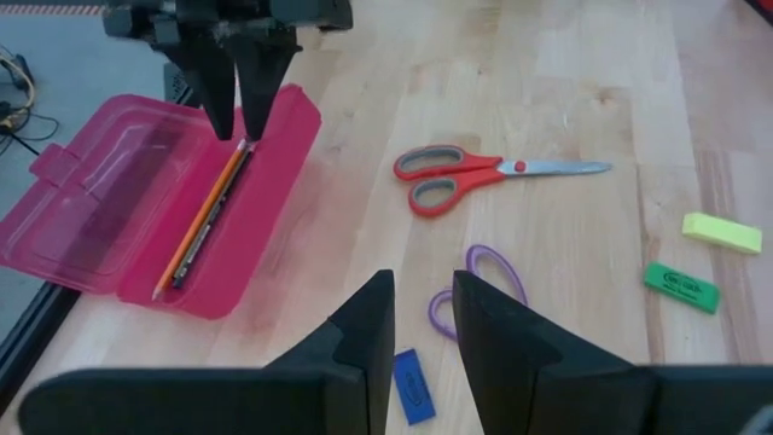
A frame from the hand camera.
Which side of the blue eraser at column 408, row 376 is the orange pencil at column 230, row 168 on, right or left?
left
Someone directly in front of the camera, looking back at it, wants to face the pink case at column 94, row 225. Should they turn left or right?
right
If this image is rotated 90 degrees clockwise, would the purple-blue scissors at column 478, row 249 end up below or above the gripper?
below
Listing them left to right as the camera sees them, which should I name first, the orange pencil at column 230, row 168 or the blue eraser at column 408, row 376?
the orange pencil
